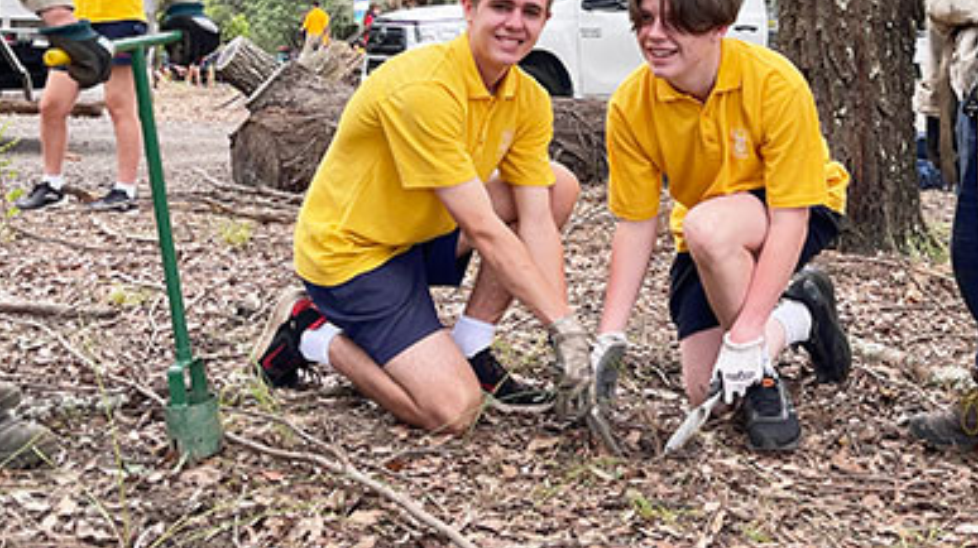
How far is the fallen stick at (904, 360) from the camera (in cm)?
399.0
